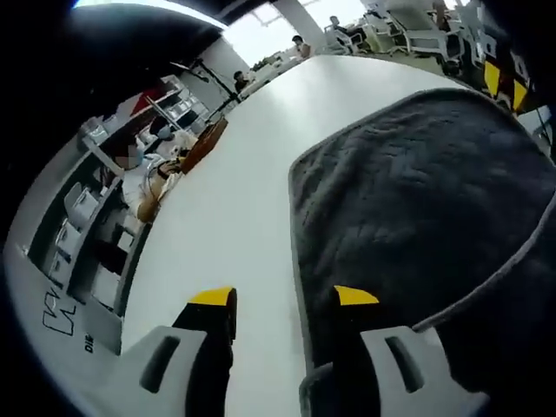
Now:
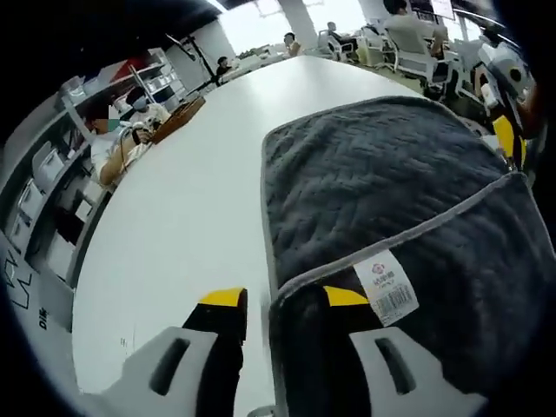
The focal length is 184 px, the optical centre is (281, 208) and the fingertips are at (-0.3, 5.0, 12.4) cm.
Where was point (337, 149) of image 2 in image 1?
[375, 181]
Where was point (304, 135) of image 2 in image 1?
[334, 162]
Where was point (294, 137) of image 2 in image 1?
[323, 168]
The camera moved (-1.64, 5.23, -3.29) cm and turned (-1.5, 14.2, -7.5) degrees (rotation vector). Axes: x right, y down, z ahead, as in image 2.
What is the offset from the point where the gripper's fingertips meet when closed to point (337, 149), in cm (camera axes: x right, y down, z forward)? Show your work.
Match in image 1: (375, 181)
Lens distortion: too large to triangulate
Estimated depth ≈ 21.0 cm
Right of the camera ≈ 6.9 cm
Down from the camera ≈ -7.2 cm
Offset = (right, down, depth) - fingertips = (6.9, -7.2, 21.0) - (-0.3, 5.0, 12.4) = (7.2, -12.2, 8.6) cm
Is that point where the fingertips would close? no
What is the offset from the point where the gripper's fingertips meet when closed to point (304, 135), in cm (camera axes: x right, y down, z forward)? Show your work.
Match in image 1: (334, 162)
Lens distortion: too large to triangulate
Estimated depth ≈ 25.2 cm
Right of the camera ≈ 3.4 cm
Down from the camera ≈ -10.7 cm
Offset = (right, down, depth) - fingertips = (3.4, -10.7, 25.2) - (-0.3, 5.0, 12.4) = (3.7, -15.7, 12.8) cm
Is that point where the fingertips would close? no
